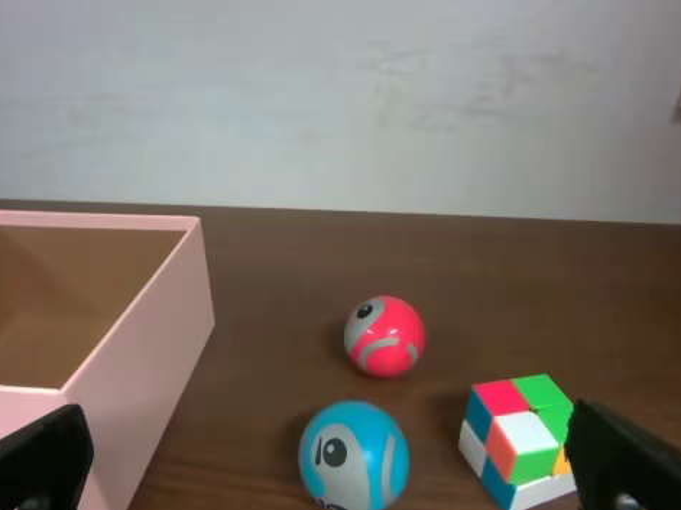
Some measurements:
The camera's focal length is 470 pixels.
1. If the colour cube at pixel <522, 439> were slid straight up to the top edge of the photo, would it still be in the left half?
no
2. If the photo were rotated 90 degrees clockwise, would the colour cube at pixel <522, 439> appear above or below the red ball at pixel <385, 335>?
below
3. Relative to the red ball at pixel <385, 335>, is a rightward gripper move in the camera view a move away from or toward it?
toward
